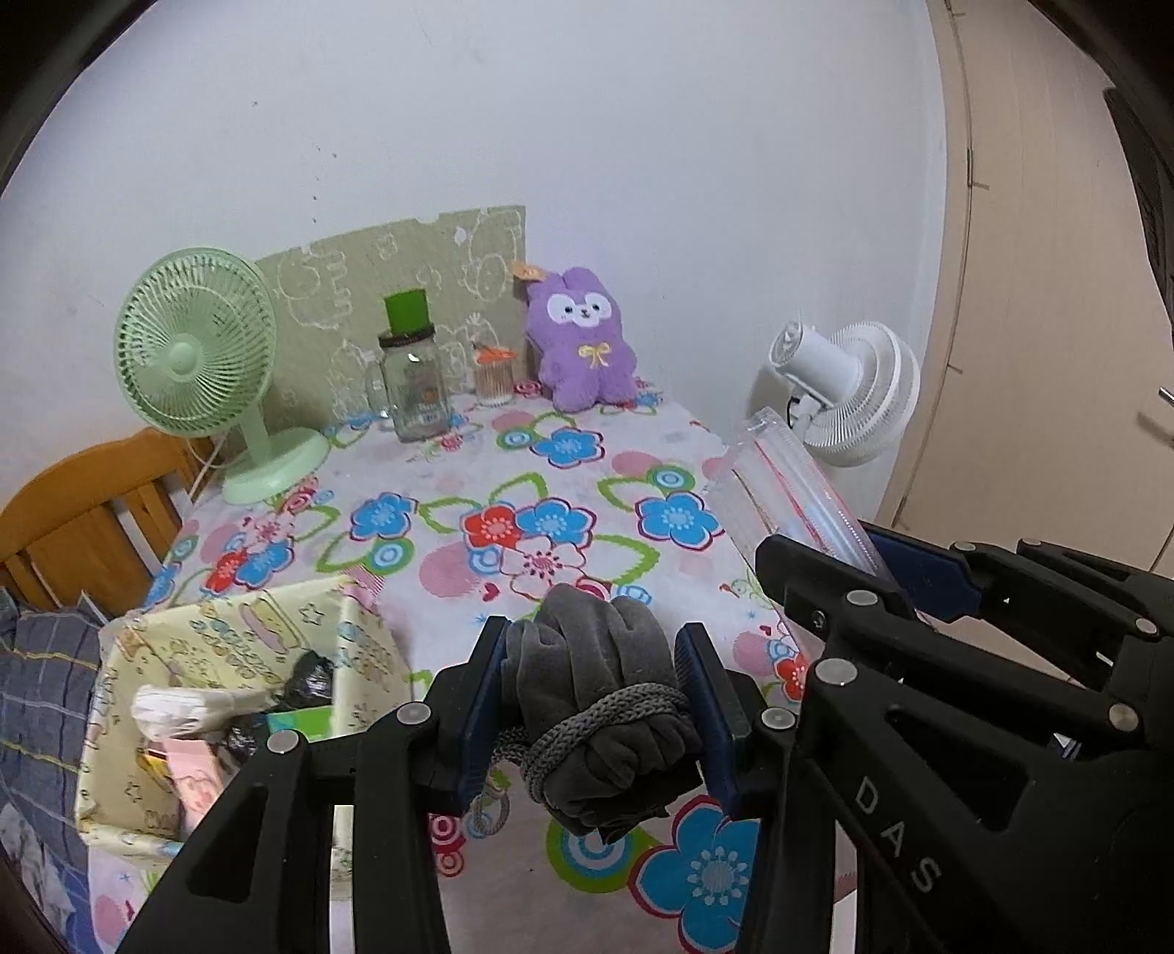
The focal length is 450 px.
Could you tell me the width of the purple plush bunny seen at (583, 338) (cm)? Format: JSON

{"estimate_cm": 13.2}

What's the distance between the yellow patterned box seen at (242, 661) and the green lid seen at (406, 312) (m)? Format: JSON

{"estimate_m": 0.410}

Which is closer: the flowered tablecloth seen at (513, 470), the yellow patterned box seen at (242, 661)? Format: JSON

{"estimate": "yellow patterned box"}

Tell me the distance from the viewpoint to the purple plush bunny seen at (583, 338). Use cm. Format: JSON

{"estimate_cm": 56.4}

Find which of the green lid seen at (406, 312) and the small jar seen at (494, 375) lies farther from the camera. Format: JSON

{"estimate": "small jar"}

